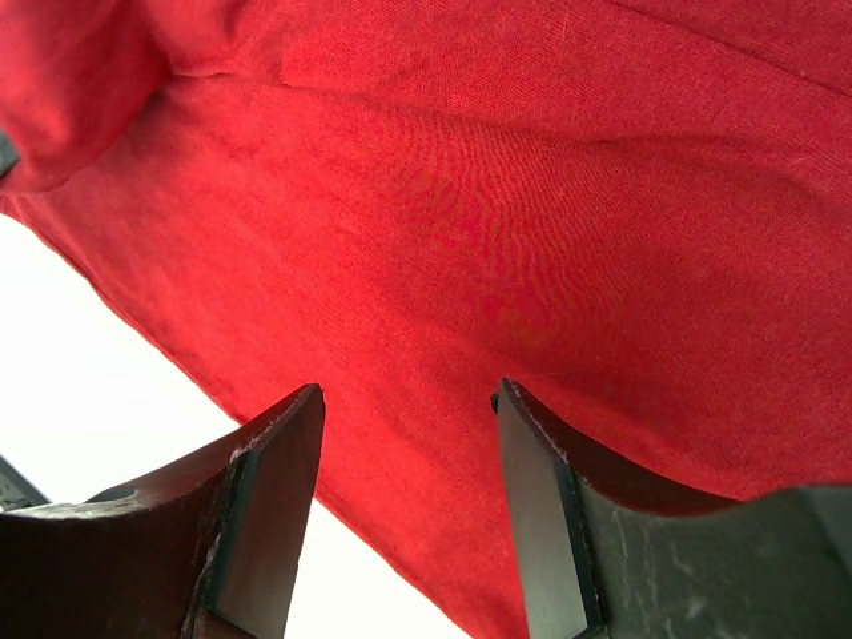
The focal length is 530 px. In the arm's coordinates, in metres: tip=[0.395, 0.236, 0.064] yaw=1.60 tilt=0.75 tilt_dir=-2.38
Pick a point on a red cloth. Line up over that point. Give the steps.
Red cloth: pixel (533, 226)
Spot straight below the gripper: (463, 354)
Offset right in the picture ~ 0.022 m
Offset up in the picture ~ 0.044 m
Picture right, in the arm's axes = (cos(yaw), sin(yaw)) = (cos(1.60), sin(1.60)) = (-0.029, 1.000)
Picture up, in the arm's axes = (-sin(yaw), cos(yaw)) = (-1.000, -0.029)
Move = offset right * picture right + offset up * picture up = 0.022 * (-0.029, 1.000) + 0.044 * (-1.000, -0.029) = (-0.045, 0.021) m
Target = tip + move = (0.395, 0.236) + (-0.045, 0.021) = (0.350, 0.257) m
Length of the move = sqrt((-0.045)**2 + 0.021**2) = 0.050 m
Lined up already (within 0.02 m)? 0.050 >= 0.02, so no
